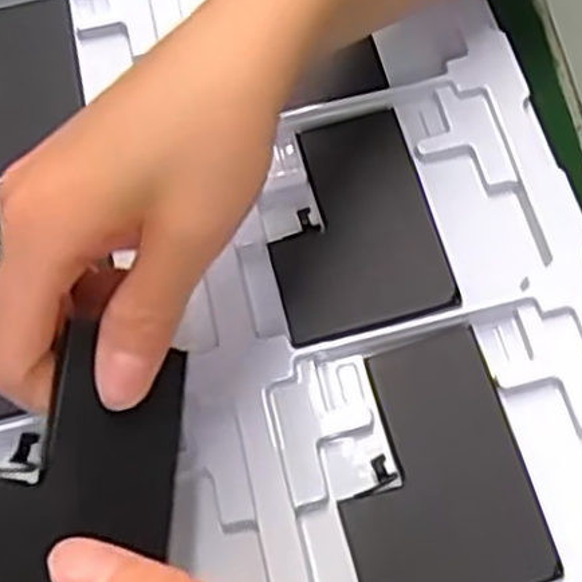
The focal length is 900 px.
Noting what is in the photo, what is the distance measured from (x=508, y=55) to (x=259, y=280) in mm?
144

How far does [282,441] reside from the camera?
33.2 centimetres

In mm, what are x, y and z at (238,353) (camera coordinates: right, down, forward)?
(-19, 22, 340)

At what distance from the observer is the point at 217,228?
255 millimetres

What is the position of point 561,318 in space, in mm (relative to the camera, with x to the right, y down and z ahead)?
(101, 10, 338)

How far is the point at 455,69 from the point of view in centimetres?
37.4

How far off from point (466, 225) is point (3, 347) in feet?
0.616

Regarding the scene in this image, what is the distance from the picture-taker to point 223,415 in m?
0.335

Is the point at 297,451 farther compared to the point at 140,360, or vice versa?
the point at 297,451

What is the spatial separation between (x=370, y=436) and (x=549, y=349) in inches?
2.89

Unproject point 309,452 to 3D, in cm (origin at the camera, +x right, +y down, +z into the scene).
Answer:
(0.7, 5.6, 33.1)

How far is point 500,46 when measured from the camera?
37.6 centimetres

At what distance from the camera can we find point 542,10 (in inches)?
16.69

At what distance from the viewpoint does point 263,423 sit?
0.334 meters

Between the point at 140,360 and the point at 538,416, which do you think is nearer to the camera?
the point at 140,360

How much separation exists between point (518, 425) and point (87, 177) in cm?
18.4

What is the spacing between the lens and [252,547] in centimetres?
32.5

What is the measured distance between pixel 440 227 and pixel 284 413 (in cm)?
9.7

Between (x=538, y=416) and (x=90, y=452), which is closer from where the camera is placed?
(x=90, y=452)

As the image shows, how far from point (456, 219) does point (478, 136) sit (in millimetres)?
37

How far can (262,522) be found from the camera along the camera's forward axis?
1.070 ft
